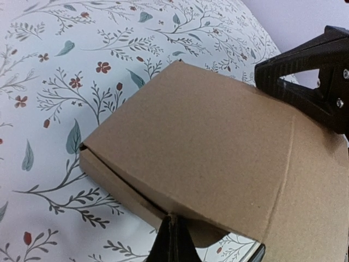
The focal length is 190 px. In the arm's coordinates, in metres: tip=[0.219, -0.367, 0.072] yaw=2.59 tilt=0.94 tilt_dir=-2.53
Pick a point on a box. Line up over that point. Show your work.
Box: pixel (207, 141)
Going straight down, the gripper lands at: (173, 224)
Gap right in the picture ≈ 0.008 m
Gap up in the picture ≈ 0.042 m
Picture right, in the arm's axes = (cos(yaw), sin(yaw)) = (cos(2.59), sin(2.59)) = (-0.852, 0.524)
Picture up, in the arm's axes = (-sin(yaw), cos(yaw)) = (-0.524, -0.852)
Move = gap right * picture right + gap up * picture up = 0.008 * (-0.852, 0.524) + 0.042 * (-0.524, -0.852) = (-0.029, -0.032) m
Goal = tip + move = (0.219, -0.367) + (-0.029, -0.032) = (0.190, -0.399) m
Distance to move = sqrt((-0.029)^2 + (-0.032)^2) = 0.043 m
Lined up before moving (within 0.02 m)? 0.043 >= 0.02, so no
